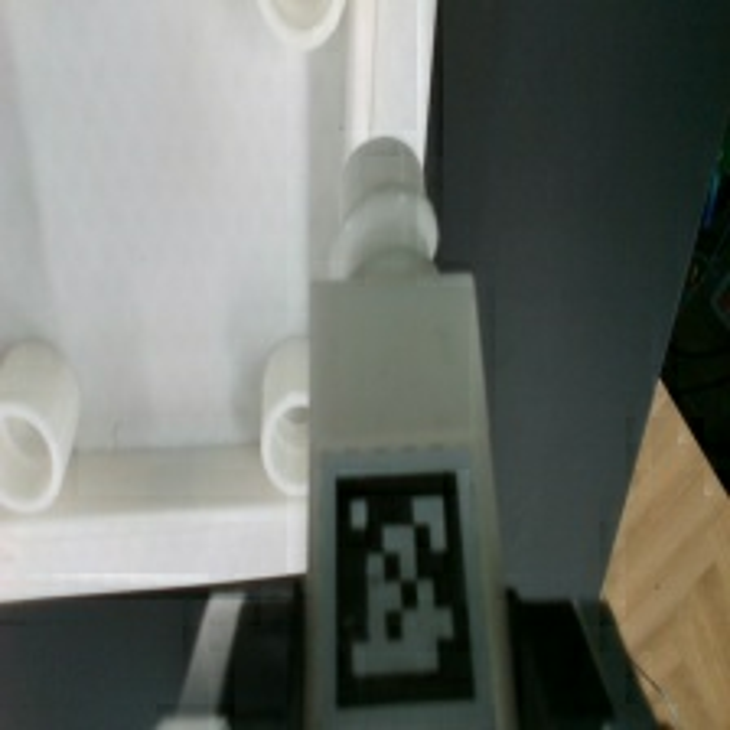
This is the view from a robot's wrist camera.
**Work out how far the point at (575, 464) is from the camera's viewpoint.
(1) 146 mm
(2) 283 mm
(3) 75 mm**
2

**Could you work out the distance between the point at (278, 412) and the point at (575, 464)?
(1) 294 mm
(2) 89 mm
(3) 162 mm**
3

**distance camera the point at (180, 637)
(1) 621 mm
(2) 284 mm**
2

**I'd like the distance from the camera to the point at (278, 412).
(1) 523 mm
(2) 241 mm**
2

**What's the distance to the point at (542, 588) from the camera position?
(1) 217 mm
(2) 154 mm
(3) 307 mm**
3

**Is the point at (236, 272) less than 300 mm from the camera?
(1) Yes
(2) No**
1

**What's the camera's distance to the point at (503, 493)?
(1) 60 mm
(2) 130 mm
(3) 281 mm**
3

